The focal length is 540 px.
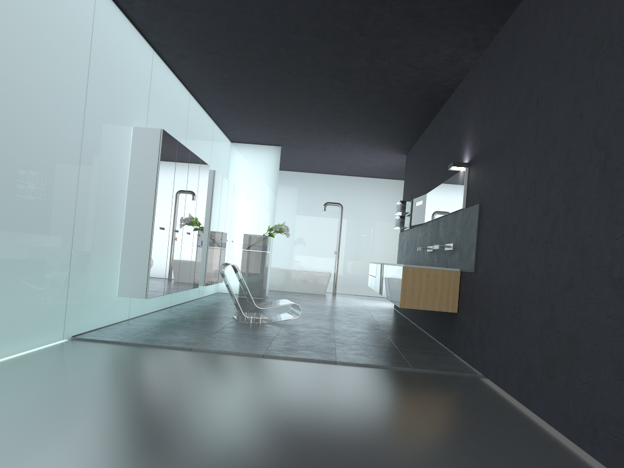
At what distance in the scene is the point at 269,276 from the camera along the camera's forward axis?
13.4m

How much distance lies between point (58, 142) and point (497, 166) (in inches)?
175

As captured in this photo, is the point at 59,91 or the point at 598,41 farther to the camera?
the point at 59,91

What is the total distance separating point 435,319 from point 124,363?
4.93 meters

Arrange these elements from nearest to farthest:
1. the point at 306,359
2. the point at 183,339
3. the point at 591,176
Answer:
the point at 591,176, the point at 306,359, the point at 183,339

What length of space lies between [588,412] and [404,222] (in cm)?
850

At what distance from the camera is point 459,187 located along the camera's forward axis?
724 centimetres

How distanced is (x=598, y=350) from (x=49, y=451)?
125 inches

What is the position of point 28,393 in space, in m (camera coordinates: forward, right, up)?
(3.70, -1.94, -1.01)

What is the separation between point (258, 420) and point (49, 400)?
1.40 meters

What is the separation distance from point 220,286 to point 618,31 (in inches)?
438

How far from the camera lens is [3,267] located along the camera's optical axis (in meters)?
4.48

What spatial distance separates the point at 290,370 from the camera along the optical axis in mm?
5170

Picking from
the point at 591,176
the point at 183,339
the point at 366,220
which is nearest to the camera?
the point at 591,176

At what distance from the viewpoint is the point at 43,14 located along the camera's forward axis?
476 centimetres

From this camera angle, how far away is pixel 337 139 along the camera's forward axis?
12.3 metres

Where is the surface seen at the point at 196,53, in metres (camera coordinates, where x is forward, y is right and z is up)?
(7.58, -1.62, 2.70)

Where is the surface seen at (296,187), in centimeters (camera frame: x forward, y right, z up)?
(1730, -50, 185)

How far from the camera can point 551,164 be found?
4292 mm

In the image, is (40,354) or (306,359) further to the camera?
(306,359)

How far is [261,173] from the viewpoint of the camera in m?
13.5

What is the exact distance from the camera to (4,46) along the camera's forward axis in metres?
4.26
